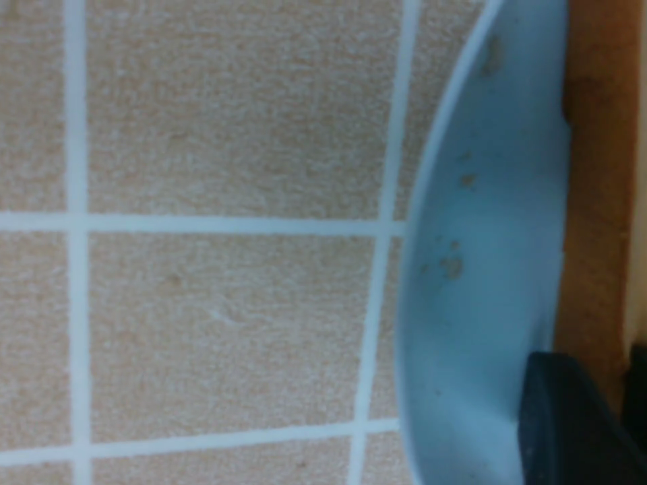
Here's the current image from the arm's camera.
- the point at [15, 364] distance from lens: 3.6 inches
- the point at [81, 69] depth: 3.2 inches
- depth margin the point at [360, 450] over the point at [36, 110]: 1.1 inches
- depth at the point at [261, 455]: 4.1 inches
- sensor-to-point at [321, 426] distance: 4.2 inches
- viewer distance to the point at [350, 311]: 4.0 inches
